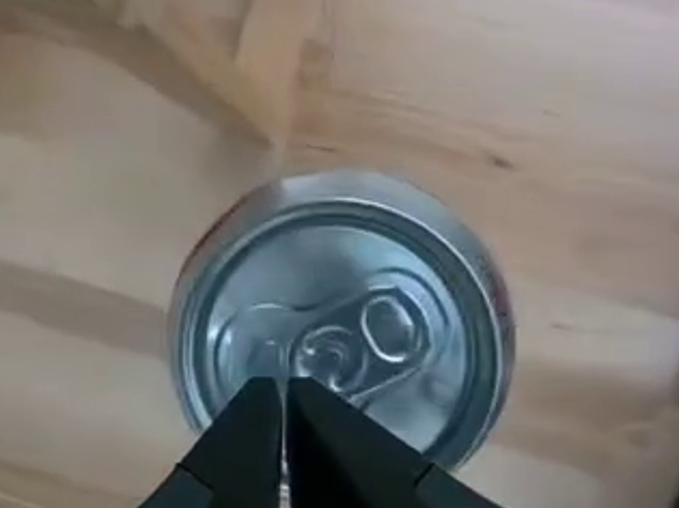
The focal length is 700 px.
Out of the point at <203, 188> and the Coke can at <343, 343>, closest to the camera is the Coke can at <343, 343>.
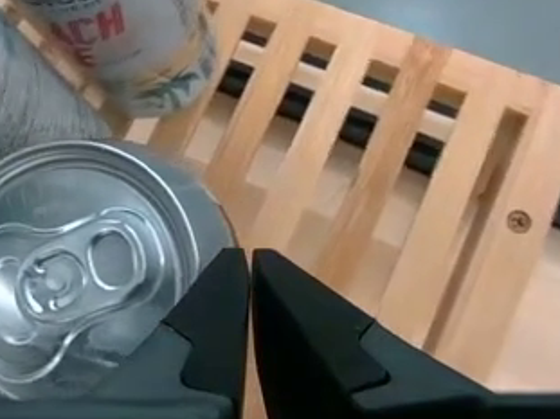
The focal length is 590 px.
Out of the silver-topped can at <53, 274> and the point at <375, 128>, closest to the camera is the silver-topped can at <53, 274>.
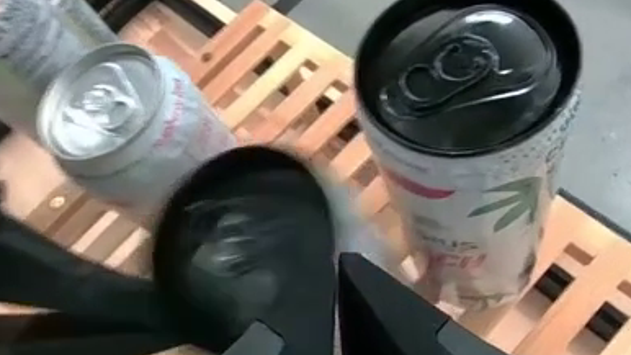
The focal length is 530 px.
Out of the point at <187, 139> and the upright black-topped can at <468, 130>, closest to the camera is the upright black-topped can at <468, 130>.
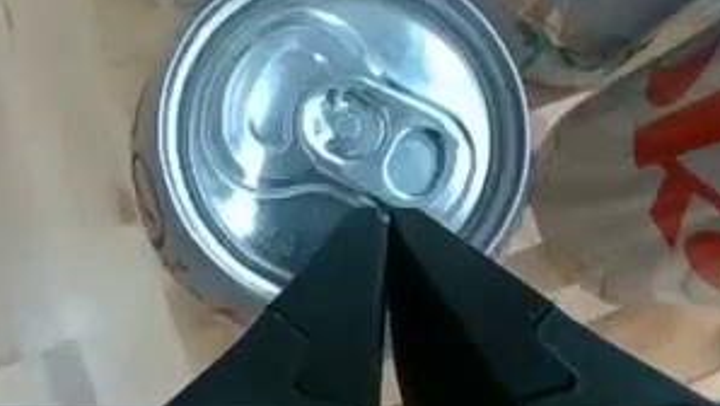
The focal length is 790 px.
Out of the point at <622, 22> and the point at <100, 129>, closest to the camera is the point at <622, 22>.
